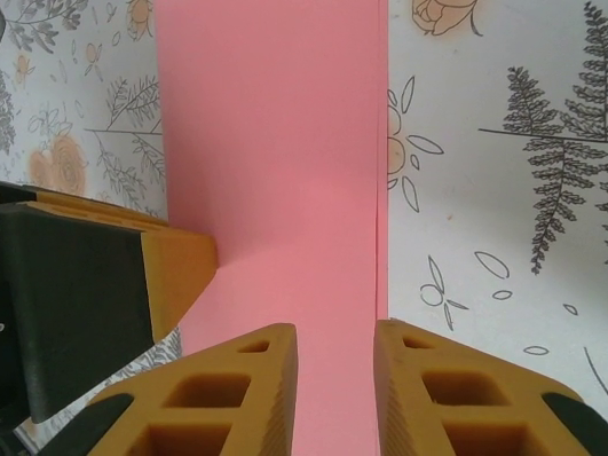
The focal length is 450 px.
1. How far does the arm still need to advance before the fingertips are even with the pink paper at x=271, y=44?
I'd say 3.3 in.
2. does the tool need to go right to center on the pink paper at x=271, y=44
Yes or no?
no
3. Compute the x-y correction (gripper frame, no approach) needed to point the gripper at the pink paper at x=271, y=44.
Move 0.8 in left and 1.8 in up.
